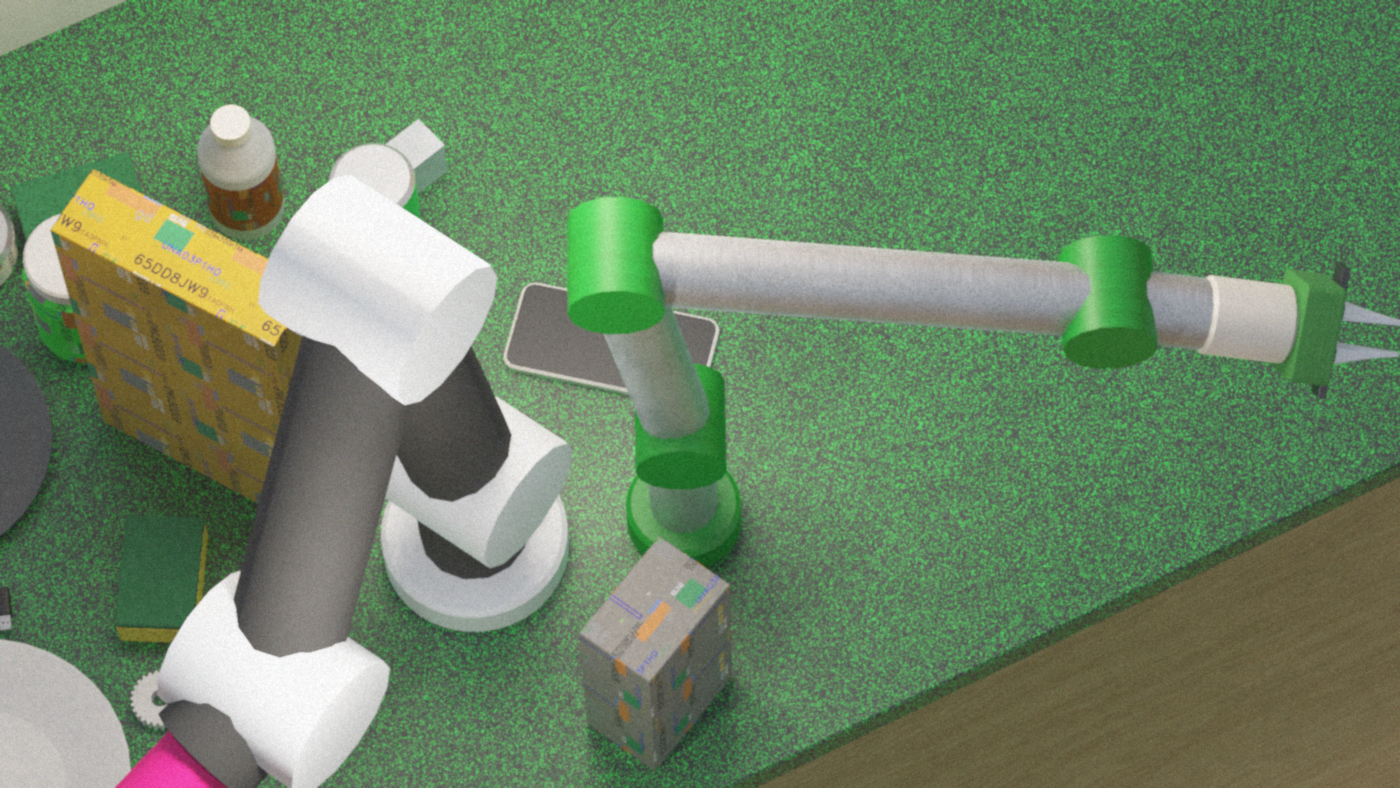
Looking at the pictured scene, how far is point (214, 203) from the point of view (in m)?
3.92

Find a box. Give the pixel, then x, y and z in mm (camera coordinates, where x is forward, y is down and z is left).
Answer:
[657,653], at (3610, 187, 31)

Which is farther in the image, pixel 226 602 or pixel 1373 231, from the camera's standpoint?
pixel 1373 231

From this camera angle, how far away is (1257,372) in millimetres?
3895

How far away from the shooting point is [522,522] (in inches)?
145.49

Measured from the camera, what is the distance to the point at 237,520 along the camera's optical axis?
151.66 inches

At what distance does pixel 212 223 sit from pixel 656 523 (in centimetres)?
45.2

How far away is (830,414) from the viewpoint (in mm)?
3884

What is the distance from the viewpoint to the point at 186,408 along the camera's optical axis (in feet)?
12.35

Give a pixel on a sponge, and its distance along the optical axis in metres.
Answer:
(160, 576), 3.797 metres

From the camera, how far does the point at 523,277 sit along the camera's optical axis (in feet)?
12.93

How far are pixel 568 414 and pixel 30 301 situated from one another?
424 millimetres

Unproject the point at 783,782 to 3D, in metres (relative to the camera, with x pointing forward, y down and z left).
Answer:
(4.517, 0.351, -0.075)

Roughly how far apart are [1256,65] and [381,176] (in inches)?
28.28

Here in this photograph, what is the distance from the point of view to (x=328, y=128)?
13.129 feet

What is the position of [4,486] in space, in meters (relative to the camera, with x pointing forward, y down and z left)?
(3.856, 0.071, 0.536)

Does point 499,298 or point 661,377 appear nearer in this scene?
point 661,377

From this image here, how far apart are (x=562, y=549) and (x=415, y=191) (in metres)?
0.30

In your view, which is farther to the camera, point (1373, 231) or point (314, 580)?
point (1373, 231)
